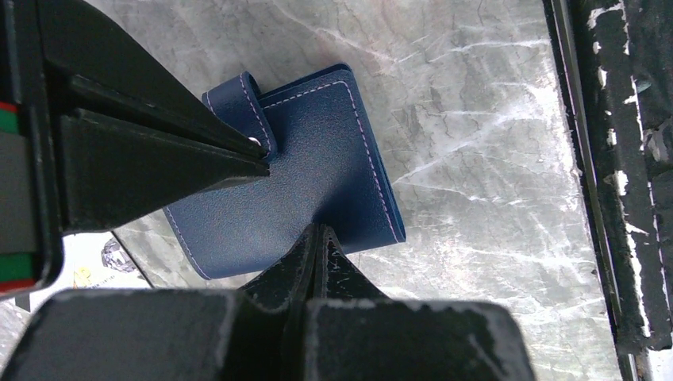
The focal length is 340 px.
the spot at pixel (380, 190) camera range: 13.8 cm.
the spot at pixel (421, 355) distance from the spot at pixel (467, 61): 12.3 cm.
the spot at pixel (183, 90) depth from viewpoint: 9.8 cm.
the spot at pixel (95, 163) compared to the spot at pixel (467, 61), nearer: The spot at pixel (95, 163).
further back: the spot at pixel (644, 358) or the spot at pixel (410, 25): The spot at pixel (644, 358).
